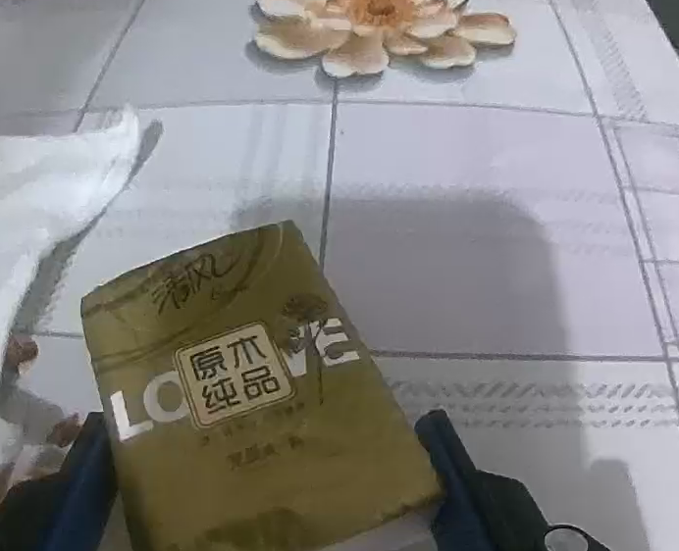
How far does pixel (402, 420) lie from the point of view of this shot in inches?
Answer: 4.3
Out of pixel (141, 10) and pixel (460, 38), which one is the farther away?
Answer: pixel (141, 10)
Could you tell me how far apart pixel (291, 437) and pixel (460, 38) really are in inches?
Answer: 7.8
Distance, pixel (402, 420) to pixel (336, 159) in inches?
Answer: 4.7
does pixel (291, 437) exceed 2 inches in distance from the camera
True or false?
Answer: True.
